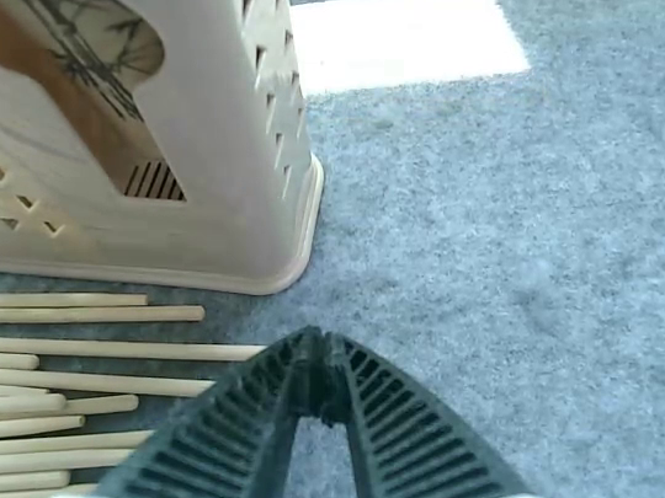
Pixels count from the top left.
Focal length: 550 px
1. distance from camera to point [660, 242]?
21.4 centimeters
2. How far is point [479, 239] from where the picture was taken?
22.1 centimeters
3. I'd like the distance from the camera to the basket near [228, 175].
15.7 centimeters
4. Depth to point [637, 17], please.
28.4 centimeters
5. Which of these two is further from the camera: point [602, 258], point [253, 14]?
Point [602, 258]
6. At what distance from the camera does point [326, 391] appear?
12.0 centimeters
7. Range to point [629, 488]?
17.1 centimeters
